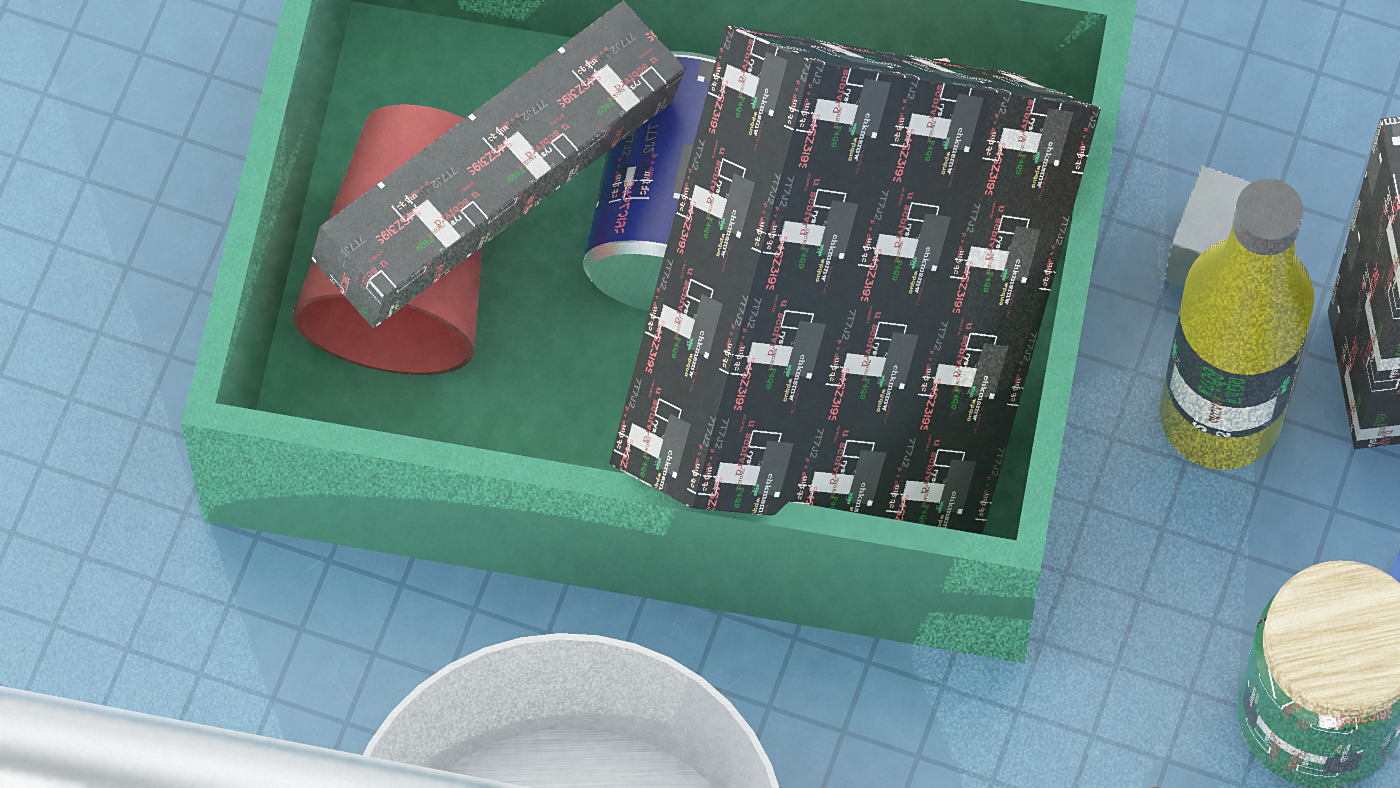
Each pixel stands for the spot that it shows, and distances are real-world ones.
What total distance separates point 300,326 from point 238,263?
83mm

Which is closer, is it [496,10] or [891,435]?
[891,435]

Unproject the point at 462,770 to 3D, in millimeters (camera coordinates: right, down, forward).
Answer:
(-112, 177, 2499)

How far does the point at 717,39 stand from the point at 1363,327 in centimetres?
35.8

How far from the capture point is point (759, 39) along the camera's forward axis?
7.826 ft

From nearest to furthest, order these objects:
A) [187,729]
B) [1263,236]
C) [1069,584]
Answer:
[187,729]
[1263,236]
[1069,584]

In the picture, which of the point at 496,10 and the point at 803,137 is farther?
the point at 496,10

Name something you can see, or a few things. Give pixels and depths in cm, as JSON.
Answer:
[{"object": "bottle", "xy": [1240, 334], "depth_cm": 242.9}]

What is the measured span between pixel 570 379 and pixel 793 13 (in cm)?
20.9

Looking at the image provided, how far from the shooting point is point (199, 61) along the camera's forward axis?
265.1cm

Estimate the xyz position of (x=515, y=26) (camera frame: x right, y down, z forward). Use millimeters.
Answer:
(-92, -184, 2653)

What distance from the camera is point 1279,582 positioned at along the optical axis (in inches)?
100.07

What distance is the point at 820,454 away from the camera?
95.71 inches

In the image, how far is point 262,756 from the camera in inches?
74.86

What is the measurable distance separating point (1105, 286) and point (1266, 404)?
13.7 cm

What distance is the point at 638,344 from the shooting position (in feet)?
8.487

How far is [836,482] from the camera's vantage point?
244.2 cm

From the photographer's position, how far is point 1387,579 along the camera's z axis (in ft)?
7.962
